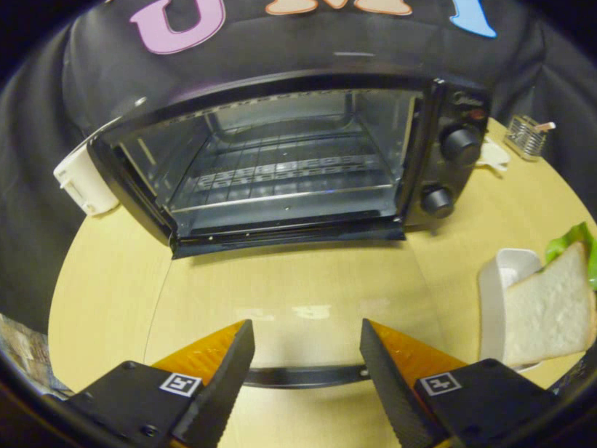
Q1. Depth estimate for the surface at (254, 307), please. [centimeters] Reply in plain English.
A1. Seen from the camera, the surface at (254, 307) lies at a depth of 22.0 centimeters.

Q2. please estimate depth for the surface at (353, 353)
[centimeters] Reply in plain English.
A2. Measured from the camera, the surface at (353, 353) is 17.0 centimeters away.

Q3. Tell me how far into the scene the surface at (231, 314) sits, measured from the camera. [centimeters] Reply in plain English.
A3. The z-distance from the camera to the surface at (231, 314) is 21.6 centimeters.

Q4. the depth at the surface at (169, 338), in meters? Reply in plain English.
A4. The z-distance from the camera to the surface at (169, 338) is 0.199 meters.

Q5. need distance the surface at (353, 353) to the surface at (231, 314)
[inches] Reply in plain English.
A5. From the surface at (353, 353) to the surface at (231, 314) it is 4.9 inches.

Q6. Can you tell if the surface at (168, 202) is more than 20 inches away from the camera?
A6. no

